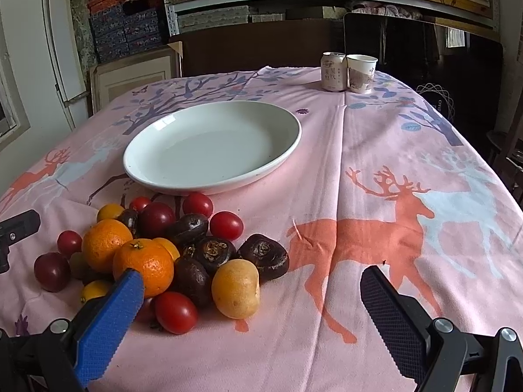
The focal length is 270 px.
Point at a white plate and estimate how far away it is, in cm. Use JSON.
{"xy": [216, 147], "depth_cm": 40.0}
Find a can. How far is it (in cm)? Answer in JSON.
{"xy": [333, 64], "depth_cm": 54.8}
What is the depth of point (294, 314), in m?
0.182
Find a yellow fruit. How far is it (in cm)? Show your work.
Position in the image: (235, 281)
Edges: (211, 289), (259, 289)
Span in pixels = 259 - 211 = 48 px
Actual span ≈ 3.3 cm
Depth = focal length * actual span / span in pixels = 270 * 3.3 / 48 = 18.6 cm
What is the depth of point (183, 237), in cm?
22.9
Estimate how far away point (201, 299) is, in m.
0.182
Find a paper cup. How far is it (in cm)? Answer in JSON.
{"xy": [362, 66], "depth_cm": 52.0}
